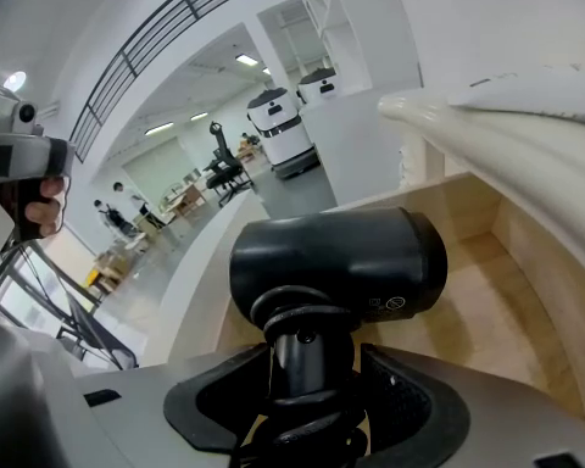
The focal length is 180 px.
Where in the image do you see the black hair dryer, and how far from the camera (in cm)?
(341,265), 8.2 cm

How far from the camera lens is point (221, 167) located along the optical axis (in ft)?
8.66

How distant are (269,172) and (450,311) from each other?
3391 millimetres

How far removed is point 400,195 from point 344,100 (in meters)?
0.89

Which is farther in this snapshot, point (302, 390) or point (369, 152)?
point (369, 152)

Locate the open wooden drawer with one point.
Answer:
(501, 311)

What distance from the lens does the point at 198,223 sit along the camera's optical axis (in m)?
2.97

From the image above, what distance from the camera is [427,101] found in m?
0.11

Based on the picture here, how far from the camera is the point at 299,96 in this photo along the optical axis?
2285 mm

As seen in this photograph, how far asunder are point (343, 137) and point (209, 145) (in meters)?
5.40

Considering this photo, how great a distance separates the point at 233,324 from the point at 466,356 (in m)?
0.18

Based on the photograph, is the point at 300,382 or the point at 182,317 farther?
the point at 182,317

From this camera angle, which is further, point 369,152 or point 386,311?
point 369,152

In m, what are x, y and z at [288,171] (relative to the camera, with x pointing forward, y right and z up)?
(2.411, -0.063, 0.832)

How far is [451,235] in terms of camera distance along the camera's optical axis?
0.489ft

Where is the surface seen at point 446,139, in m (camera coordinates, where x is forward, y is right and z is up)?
(0.083, 0.089, 0.059)

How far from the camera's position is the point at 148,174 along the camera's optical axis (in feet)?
13.70

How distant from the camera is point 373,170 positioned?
0.96 meters

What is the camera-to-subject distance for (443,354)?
0.09m
